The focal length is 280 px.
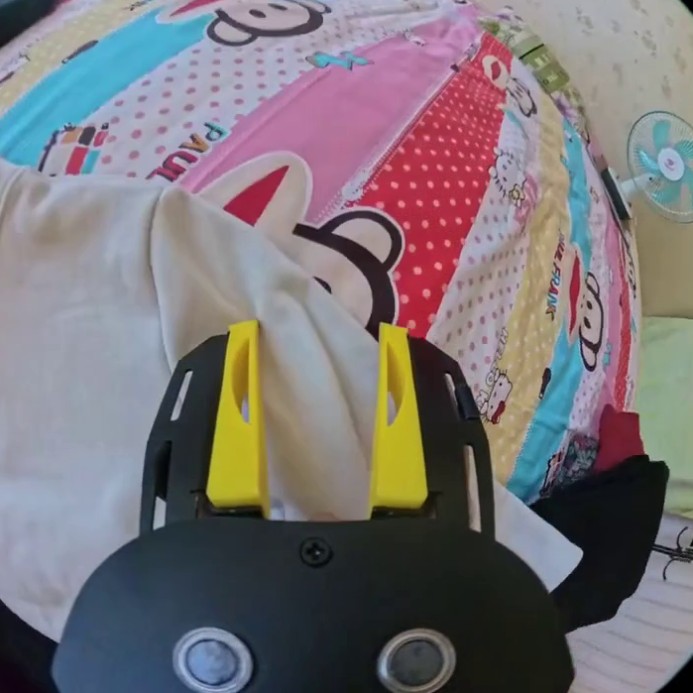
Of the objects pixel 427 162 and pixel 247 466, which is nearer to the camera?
pixel 247 466

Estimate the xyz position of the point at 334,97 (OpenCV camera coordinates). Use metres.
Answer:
(-0.004, -0.254, 0.216)

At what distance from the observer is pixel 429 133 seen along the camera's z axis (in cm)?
26.0

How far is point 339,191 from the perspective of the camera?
212mm

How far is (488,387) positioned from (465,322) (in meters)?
0.075

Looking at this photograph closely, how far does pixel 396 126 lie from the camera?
0.796 feet

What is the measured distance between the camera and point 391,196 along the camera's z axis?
231 millimetres

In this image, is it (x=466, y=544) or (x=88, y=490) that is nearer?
(x=466, y=544)

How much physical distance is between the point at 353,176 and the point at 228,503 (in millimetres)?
250

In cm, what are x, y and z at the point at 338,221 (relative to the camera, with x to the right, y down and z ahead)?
(-0.5, -10.0, 21.0)

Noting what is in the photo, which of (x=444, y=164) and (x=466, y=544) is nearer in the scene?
(x=466, y=544)

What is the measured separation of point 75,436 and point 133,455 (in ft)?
0.142

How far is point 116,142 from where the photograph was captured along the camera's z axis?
13.1cm

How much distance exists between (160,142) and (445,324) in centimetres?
28.9

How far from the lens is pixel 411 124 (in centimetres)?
25.2

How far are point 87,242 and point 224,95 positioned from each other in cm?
17.7

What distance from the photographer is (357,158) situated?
0.726ft

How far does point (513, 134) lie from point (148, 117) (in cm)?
51.7

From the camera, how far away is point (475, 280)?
264mm

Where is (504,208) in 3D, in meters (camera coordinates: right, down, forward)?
(0.200, -0.167, 0.292)

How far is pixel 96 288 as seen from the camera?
0.420 feet

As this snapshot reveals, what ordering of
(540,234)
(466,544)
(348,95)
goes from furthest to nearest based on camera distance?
1. (540,234)
2. (348,95)
3. (466,544)

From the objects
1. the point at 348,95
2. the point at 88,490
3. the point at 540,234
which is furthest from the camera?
the point at 540,234
